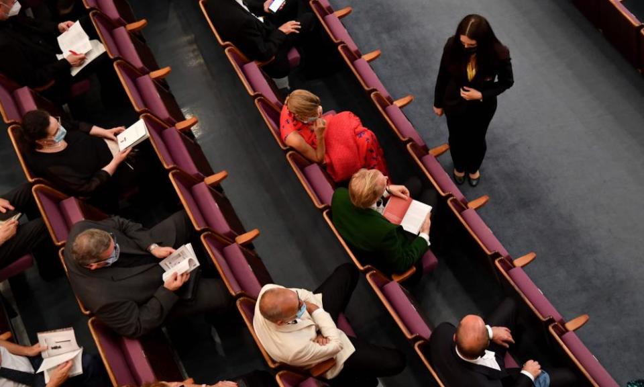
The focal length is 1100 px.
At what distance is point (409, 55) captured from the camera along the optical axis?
6.18 metres

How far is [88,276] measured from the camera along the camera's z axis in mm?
3832

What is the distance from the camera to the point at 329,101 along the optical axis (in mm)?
5934

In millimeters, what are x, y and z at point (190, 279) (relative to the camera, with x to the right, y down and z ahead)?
(-496, 323, 4164)

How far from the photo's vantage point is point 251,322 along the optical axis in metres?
3.84

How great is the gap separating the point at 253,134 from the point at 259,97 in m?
1.17

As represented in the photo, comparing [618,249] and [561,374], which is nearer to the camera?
[561,374]

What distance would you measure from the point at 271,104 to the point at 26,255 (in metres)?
1.20

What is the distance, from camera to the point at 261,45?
5.05 meters

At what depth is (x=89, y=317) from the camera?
13.1 feet

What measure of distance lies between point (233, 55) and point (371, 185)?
151 cm

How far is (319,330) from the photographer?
370 cm

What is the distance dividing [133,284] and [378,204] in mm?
988

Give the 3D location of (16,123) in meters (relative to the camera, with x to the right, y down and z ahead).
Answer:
(-1.29, -0.30, 4.66)

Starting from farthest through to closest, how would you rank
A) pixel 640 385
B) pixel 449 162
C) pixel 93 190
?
1. pixel 449 162
2. pixel 93 190
3. pixel 640 385

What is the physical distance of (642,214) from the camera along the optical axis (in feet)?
16.3

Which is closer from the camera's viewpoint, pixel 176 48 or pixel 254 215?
pixel 254 215

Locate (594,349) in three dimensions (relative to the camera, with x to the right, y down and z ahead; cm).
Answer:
(109, 63, 443)

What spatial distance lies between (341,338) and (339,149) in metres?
0.91

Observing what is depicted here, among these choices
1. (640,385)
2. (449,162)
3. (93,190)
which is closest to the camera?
(640,385)

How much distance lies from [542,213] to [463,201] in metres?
0.80

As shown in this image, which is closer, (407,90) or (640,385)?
(640,385)

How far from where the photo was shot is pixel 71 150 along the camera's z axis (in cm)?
460
